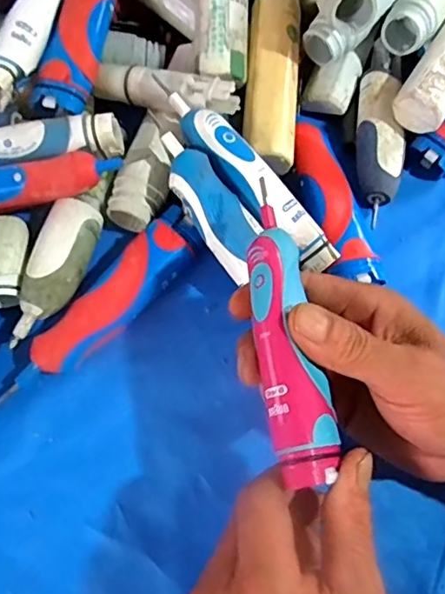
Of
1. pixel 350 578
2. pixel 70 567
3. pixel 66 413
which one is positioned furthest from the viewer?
pixel 66 413

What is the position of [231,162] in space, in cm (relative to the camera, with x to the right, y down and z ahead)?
(0.6, -8.2, 33.7)

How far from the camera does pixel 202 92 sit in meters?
0.350

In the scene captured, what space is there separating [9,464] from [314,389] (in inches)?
7.39

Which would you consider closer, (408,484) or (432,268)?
(408,484)

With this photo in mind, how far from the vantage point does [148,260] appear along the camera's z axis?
1.118ft

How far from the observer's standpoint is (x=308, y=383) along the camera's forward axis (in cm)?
25.5

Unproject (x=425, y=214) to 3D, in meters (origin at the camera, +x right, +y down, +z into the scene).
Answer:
(0.142, -0.058, 0.381)

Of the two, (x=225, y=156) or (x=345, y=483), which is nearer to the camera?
(x=345, y=483)

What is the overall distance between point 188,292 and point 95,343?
67 millimetres

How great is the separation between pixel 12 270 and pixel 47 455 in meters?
0.112

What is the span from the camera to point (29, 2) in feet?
1.142

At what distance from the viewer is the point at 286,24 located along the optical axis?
375 millimetres

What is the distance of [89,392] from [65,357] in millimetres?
26

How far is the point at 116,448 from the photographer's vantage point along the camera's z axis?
330mm

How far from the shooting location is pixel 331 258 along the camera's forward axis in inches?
13.04

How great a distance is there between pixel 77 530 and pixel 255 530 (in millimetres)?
125

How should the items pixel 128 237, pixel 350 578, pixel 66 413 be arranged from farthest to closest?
1. pixel 128 237
2. pixel 66 413
3. pixel 350 578

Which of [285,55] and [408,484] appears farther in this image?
[285,55]

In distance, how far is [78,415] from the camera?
0.336 meters

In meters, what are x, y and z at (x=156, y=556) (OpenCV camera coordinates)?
(-0.036, 0.143, 0.307)

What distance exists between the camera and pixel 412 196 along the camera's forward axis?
38.5 centimetres

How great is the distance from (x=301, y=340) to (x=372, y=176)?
0.162 metres
